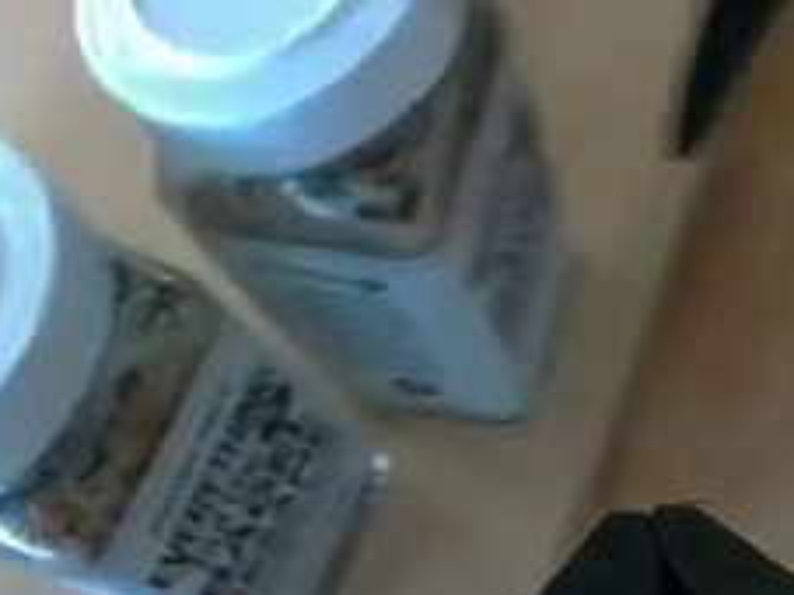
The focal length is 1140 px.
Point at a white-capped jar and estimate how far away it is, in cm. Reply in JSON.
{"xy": [292, 36], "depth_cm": 12.7}
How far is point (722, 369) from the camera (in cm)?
26.2
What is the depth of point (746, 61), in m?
0.185
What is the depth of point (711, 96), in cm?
18.9
